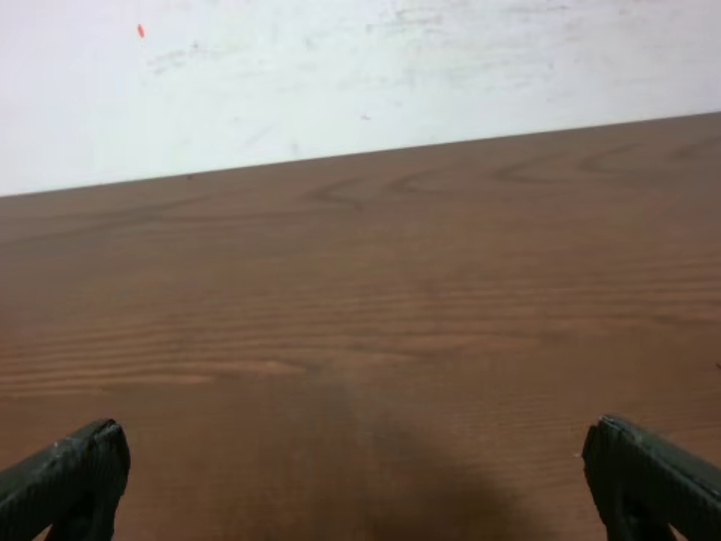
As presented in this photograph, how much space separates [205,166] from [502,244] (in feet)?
1.212

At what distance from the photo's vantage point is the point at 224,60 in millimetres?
523

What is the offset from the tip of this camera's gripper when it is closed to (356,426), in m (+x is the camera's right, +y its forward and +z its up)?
(-0.001, 0.190, -0.057)

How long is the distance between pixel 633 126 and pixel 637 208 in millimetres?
197

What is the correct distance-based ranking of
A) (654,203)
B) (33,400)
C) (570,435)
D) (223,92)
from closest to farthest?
(570,435), (33,400), (654,203), (223,92)

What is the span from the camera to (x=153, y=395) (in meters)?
0.317

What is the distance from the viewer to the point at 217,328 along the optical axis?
366 mm

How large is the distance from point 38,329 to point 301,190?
0.278m

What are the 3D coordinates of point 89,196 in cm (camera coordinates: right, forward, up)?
(-32.3, 57.6, 8.9)

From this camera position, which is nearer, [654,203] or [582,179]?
[654,203]

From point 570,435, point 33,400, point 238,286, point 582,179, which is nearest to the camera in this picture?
point 570,435

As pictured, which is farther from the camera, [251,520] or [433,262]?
[433,262]

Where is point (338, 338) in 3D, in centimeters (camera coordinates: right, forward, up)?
(-1.5, 34.5, -4.8)

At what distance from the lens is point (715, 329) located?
31.6 centimetres

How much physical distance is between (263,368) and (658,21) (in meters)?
0.555

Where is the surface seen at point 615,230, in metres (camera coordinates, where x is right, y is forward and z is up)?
(0.219, 0.418, 0.034)

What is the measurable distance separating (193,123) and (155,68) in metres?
0.068

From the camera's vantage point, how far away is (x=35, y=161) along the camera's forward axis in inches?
22.59

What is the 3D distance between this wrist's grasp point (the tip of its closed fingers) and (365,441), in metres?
0.192

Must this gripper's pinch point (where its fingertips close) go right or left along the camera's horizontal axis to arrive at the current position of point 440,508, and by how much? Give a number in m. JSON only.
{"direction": "right", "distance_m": 0.041}

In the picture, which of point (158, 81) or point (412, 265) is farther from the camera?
point (158, 81)

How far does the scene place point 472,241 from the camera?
1.398 feet

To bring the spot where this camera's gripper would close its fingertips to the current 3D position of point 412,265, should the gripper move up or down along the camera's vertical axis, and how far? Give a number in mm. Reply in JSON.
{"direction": "up", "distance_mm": 38}

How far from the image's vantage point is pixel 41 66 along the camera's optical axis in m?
0.515

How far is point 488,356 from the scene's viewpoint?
0.317 m

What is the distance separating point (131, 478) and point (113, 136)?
43.0 cm

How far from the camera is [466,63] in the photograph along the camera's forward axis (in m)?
0.541
